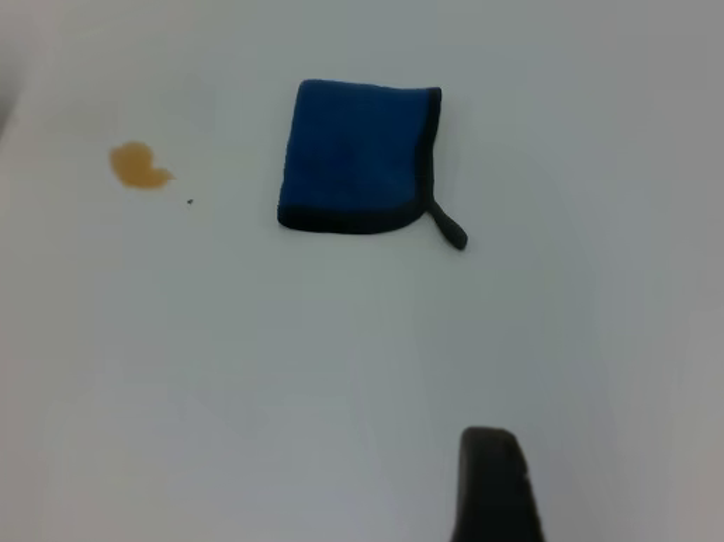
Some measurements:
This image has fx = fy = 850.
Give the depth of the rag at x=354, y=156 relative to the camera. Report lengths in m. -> Around 0.600 metres
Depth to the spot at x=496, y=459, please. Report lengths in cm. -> Around 11.5 centimetres
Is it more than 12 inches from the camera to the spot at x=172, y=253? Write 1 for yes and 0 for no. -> 1
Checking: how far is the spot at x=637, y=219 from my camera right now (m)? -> Around 0.589 metres
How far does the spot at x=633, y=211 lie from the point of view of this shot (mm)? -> Around 592 millimetres
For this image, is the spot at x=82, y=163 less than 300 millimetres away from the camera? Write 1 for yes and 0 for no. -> 0
